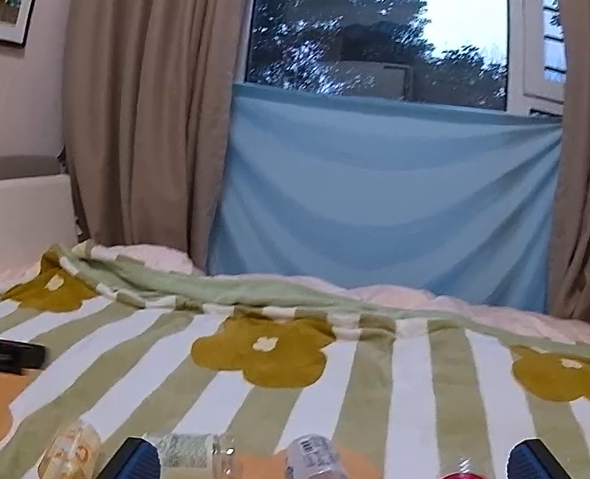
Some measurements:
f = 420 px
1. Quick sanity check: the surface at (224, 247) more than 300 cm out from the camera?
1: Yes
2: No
2
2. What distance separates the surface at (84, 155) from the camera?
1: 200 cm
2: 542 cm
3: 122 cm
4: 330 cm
3
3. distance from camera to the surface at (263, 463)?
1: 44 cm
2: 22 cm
1
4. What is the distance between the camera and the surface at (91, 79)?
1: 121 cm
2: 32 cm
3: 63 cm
1
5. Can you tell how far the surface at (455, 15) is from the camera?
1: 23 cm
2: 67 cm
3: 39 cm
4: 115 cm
4
